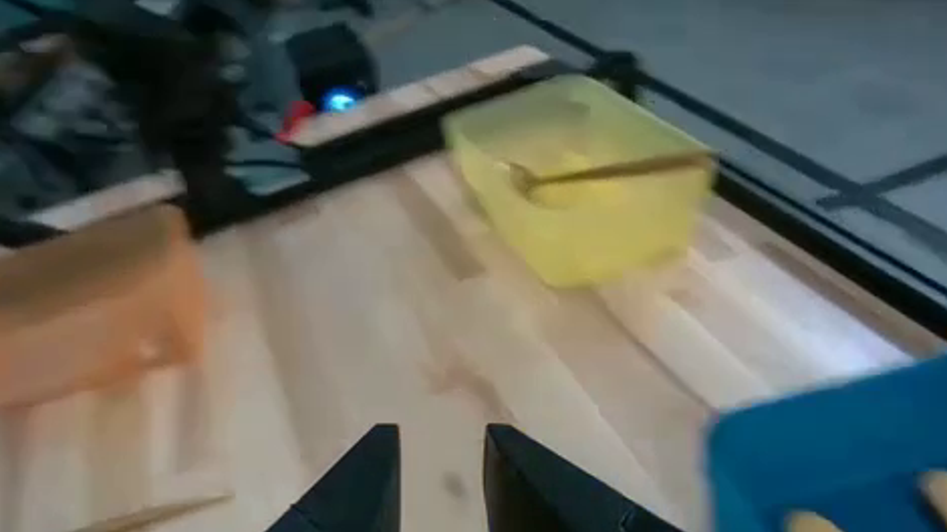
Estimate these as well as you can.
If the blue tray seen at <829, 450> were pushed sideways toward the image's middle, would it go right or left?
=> left
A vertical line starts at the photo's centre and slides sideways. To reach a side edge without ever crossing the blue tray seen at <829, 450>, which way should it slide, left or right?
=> left
